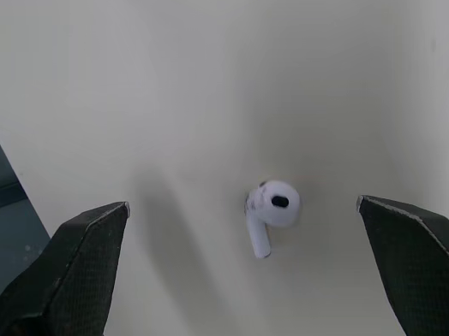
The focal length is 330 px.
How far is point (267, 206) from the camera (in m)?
0.110
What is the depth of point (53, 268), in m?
0.061
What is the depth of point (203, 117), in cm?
10.7
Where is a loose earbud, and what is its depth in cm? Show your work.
Location: (270, 206)
Endpoints: (246, 199), (282, 228)
Apparent span = sqrt((282 - 246)^2 + (228 - 199)^2) = 46 px
Actual span ≈ 1.6 cm
Distance from the camera = focal length * actual span / apparent span = 330 * 1.6 / 46 = 11.5 cm
